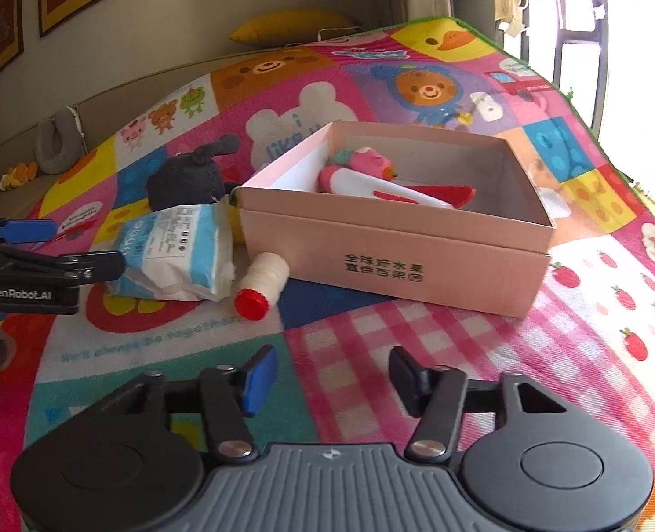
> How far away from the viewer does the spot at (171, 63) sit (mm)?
around 1075mm
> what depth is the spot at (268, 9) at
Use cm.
around 96.9cm
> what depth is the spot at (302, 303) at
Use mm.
around 213mm
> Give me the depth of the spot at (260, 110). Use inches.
around 16.5in
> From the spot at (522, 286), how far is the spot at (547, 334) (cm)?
around 4.2cm
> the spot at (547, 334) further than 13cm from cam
yes
